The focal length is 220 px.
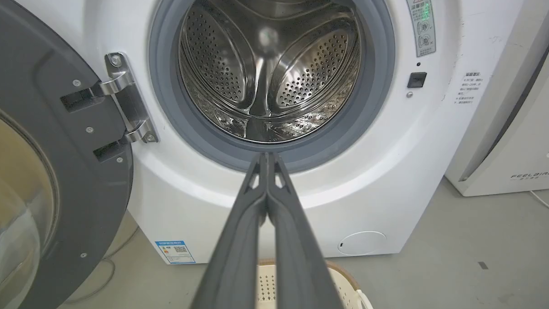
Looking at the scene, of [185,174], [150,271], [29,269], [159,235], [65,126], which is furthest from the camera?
[150,271]

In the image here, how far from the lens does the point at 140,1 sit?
0.25 meters

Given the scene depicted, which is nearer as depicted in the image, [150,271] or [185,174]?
[185,174]

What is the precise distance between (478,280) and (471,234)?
14.0cm

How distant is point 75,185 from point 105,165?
0.04 metres

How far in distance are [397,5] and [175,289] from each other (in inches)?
28.64

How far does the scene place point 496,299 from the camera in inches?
19.67

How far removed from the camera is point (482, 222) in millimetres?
656

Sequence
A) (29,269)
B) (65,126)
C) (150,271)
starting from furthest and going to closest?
(150,271) → (65,126) → (29,269)

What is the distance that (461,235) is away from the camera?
0.63m

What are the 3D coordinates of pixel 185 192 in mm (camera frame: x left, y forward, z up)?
(166, 413, -72)

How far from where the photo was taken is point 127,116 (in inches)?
12.94

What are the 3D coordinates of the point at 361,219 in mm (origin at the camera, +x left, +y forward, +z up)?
(-183, 477, -139)

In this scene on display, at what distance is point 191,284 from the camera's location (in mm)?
565

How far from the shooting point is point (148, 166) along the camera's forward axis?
0.38 metres

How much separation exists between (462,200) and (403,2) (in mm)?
743

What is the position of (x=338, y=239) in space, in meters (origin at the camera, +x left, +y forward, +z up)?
(-0.147, 0.523, -0.199)

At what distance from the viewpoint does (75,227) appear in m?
0.29

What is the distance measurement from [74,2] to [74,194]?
232 millimetres

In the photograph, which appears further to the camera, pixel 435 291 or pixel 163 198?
pixel 435 291

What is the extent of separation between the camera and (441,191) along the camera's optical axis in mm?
759

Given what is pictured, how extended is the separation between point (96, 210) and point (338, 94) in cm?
42.6

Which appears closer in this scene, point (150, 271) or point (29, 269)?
point (29, 269)
